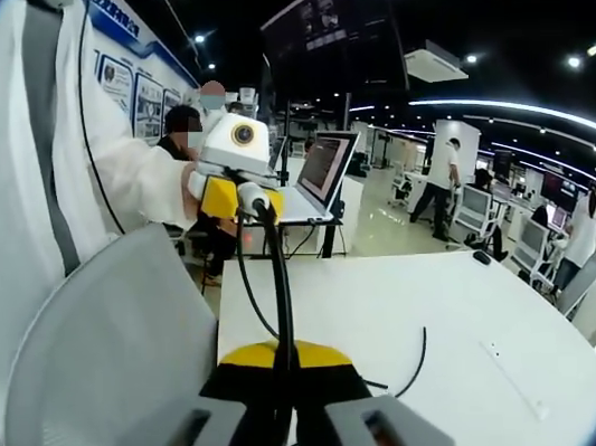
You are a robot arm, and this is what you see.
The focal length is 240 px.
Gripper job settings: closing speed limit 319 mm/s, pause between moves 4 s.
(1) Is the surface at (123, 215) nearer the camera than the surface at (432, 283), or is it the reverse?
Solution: The surface at (123, 215)
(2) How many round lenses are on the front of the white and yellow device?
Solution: There is one round lens on it.
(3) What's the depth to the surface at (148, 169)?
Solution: 11.2 inches
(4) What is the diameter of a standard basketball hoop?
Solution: About 46 cm (18 inches).
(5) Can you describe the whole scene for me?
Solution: This is a wide, fisheye view of a busy indoor workspace with a dark ceiling and bright strip lights. A white table fills much of the foreground, and a white and yellow device with a round lens is held up near the middle left. People, chairs and desks can be seen in the background.
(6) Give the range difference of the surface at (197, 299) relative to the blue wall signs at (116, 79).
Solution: -37.2 inches
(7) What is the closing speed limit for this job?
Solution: The closing speed limit is 319 mm/s.
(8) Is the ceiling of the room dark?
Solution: Yes, the ceiling is dark.
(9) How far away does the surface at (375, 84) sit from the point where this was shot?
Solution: 18.7 inches
